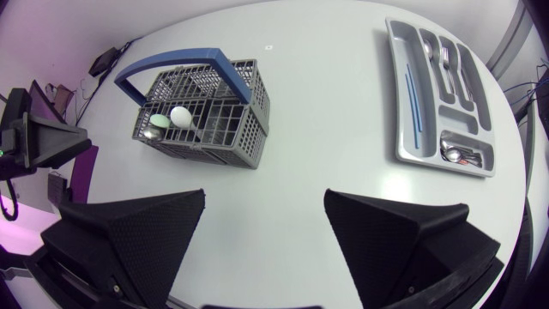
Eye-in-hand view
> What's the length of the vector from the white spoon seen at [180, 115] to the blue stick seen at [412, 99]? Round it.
43 centimeters.
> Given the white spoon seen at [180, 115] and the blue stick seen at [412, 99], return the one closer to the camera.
The white spoon.
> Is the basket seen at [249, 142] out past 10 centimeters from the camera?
Yes.
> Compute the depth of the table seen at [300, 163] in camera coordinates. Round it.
33 centimeters.
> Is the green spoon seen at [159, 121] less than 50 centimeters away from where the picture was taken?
Yes.
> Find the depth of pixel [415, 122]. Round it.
30 centimeters.
